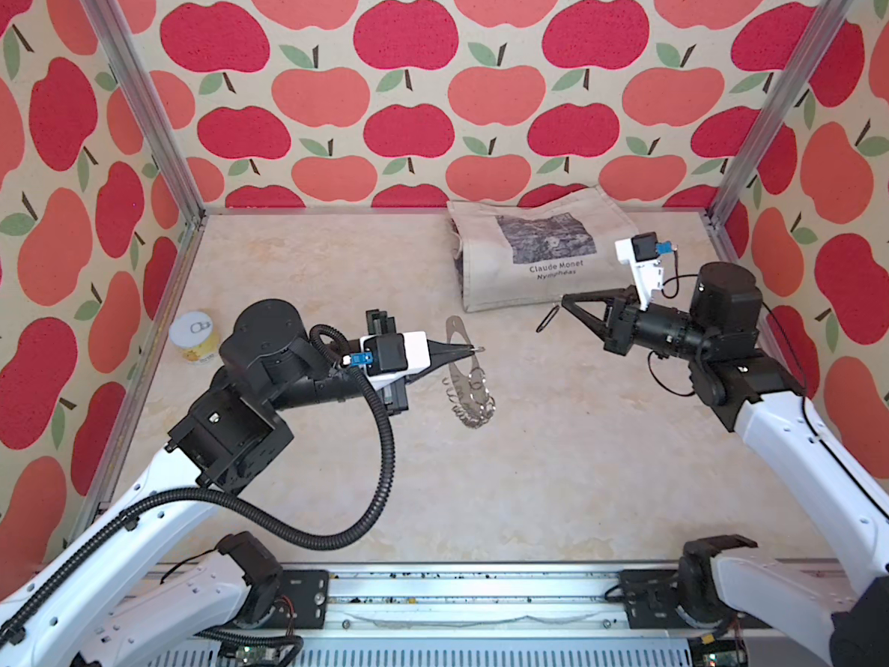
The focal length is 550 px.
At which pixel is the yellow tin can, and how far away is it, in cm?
(195, 333), 97.2 cm
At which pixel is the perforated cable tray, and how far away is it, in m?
(500, 656), 0.714 m
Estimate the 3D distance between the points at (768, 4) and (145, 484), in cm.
112.3
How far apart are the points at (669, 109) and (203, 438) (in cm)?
101.5
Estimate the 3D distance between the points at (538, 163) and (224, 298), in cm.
71.5
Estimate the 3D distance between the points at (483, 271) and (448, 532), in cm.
45.6
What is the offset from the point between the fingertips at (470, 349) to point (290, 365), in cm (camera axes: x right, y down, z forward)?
-16.2, 0.0, -8.5
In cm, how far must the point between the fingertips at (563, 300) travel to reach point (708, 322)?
18.4
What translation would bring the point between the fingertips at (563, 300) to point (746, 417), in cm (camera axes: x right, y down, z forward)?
13.6, 10.5, -19.3
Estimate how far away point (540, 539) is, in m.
0.803
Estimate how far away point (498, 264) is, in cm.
104.5
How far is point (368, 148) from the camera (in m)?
1.167
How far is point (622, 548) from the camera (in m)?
0.799
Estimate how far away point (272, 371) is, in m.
0.469
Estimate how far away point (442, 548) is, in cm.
79.9
